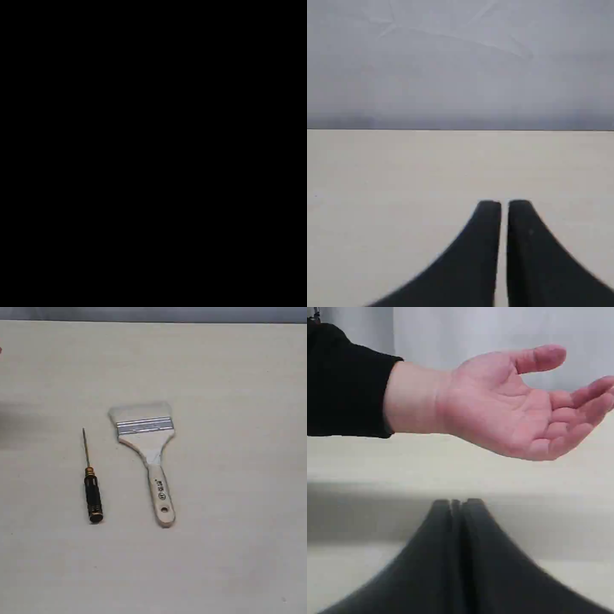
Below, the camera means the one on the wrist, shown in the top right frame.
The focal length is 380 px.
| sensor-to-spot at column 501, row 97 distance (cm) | 70 |
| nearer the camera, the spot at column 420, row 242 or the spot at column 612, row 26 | spot at column 420, row 242 |
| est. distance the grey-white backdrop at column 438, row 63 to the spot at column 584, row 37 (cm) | 26 |
